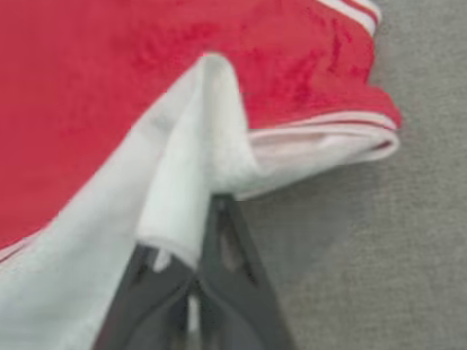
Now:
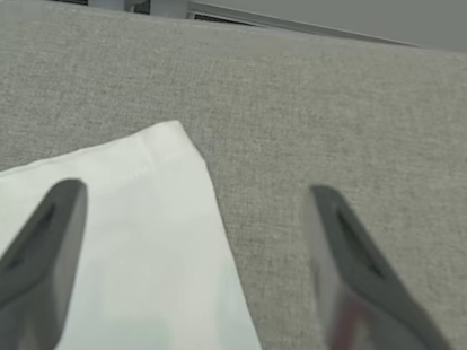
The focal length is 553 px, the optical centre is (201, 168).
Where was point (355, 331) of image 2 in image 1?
on the gripper
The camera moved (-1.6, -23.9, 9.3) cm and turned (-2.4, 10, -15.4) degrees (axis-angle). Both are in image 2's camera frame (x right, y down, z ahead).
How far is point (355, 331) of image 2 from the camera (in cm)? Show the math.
In image 1: it moves with the camera, so can't triangulate
Estimated depth ≈ 8.2 cm
